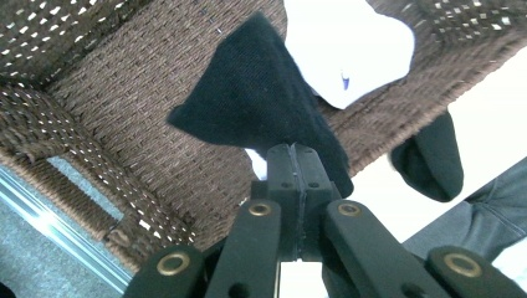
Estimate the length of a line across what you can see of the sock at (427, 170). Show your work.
Real span ≈ 7.3 cm
Edge pixels: (408, 184), (457, 149)
Span in pixels = √((457 - 408)² + (184 - 149)²) = 60 px
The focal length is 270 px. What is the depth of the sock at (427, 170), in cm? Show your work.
Depth = focal length × real span / span in pixels = 270 × 7.3 / 60 = 32.9 cm
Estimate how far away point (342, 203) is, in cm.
7.5
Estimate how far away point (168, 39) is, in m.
0.290
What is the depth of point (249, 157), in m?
0.324
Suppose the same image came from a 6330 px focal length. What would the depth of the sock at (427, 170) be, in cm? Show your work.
Depth = focal length × real span / span in pixels = 6330 × 7.3 / 60 = 770.1 cm
